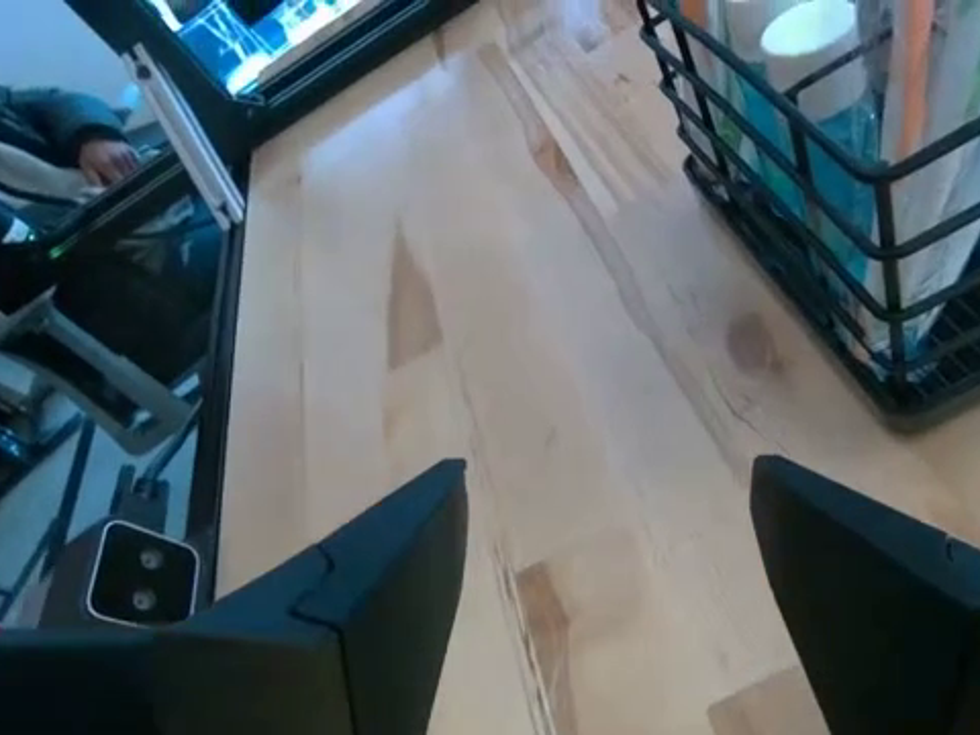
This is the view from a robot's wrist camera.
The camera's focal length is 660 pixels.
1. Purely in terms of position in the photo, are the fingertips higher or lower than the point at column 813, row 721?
higher
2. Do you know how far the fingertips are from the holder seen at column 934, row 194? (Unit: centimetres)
approximately 9.5 centimetres
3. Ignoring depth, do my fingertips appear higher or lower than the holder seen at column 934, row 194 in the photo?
lower
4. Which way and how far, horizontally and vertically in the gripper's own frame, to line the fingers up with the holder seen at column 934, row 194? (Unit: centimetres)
7.0 centimetres to the right, 4.1 centimetres up
